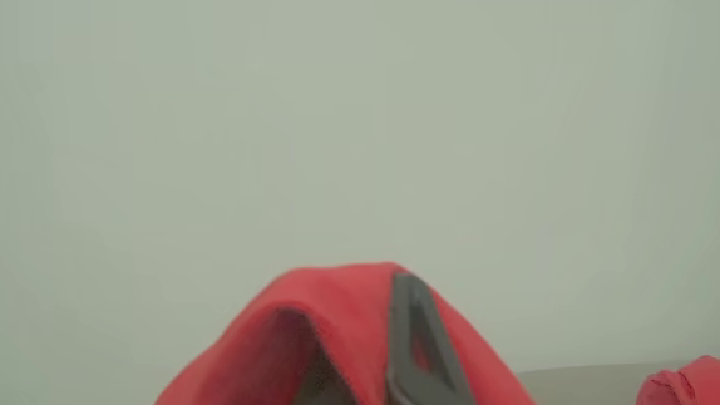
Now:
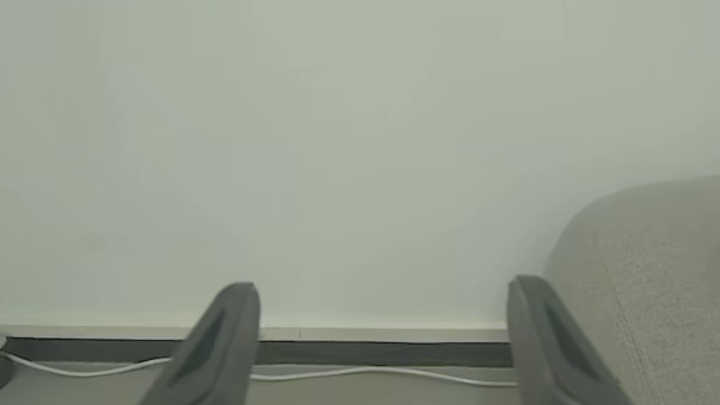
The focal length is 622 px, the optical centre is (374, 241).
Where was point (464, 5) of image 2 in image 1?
[296, 249]
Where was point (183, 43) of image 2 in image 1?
[41, 275]
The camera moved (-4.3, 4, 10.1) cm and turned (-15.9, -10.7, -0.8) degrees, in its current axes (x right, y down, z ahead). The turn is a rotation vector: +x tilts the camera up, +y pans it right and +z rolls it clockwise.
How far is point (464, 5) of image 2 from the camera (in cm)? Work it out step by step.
Same point in image 1: (296, 249)
Lens distortion: small
Corrected for the turn = (296, 249) rotated by (15.9, 10.7, 0.8) degrees = (414, 72)
Disparity in y = 72 - 5 = 67 px
Pixels from centre = 72 - 241 = -169 px
Depth = (focal length · move down - pixels from centre · move ahead) / disparity = (622 · 4 - (-169) · 10.1) / 67 = (2488 - (-1706.9)) / 67 = 4194.9 / 67 = 62.6 cm
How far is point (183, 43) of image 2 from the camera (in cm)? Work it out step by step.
Same point in image 1: (41, 275)
Lens distortion: small
Corrected for the turn = (41, 275) rotated by (15.9, 10.7, 0.8) degrees = (174, 100)
Disparity in y = 100 - 43 = 57 px
Pixels from centre = 100 - 241 = -141 px
Depth = (focal length · move down - pixels from centre · move ahead) / disparity = (622 · 4 - (-141) · 10.1) / 57 = (2488 - (-1424.1)) / 57 = 3912.1 / 57 = 68.6 cm
